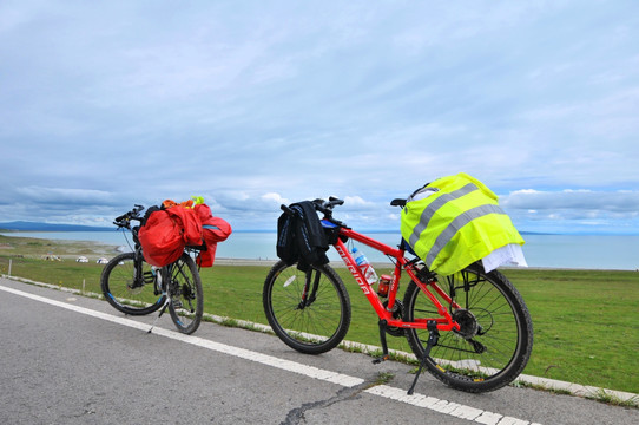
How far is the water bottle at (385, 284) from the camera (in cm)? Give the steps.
Opposite edges: (387, 274), (381, 297)
True size ≈ 19.5 cm
Size in pixels = sqrt((387 - 381)^2 + (297 - 274)^2) = 24 px
Focal length ≈ 460 px
Distance = focal length * true size / size in pixels = 460 * 19.5 / 24 = 373.8 cm
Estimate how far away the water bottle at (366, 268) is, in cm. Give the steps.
Opposite edges: (352, 246), (376, 282)
True size ≈ 37.4 cm
Size in pixels = sqrt((376 - 352)^2 + (282 - 246)^2) = 43 px
Distance = focal length * true size / size in pixels = 460 * 37.4 / 43 = 400.1 cm
